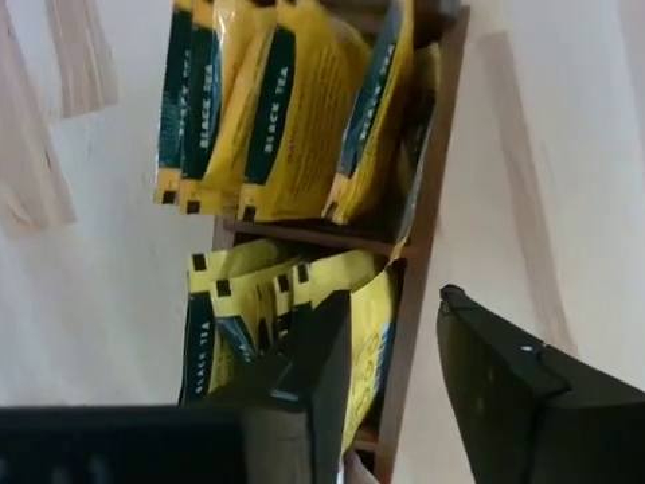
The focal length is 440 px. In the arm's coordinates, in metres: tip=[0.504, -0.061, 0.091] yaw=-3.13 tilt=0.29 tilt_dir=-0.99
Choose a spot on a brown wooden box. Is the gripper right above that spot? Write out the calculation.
Brown wooden box: at (316, 235)
Spot straight below the gripper: (411, 276)
Error right in the image: about -0.031 m
Error up in the image: about 0.015 m
Image right, in the arm's axes = (cos(yaw), sin(yaw)) = (cos(-3.13), sin(-3.13)) = (-1.000, -0.012)
Image up, in the arm's axes = (-sin(yaw), cos(yaw)) = (0.012, -1.000)
Move = error right * image right + error up * image up = -0.031 * (-1.000, -0.012) + 0.015 * (0.012, -1.000) = (0.031, -0.015) m
Goal = tip + move = (0.504, -0.061) + (0.031, -0.015) = (0.535, -0.076) m
Distance to move = sqrt(0.031^2 + (-0.015)^2) = 0.034 m
Lined up (within 0.02 m)? 0.034 >= 0.02, so no
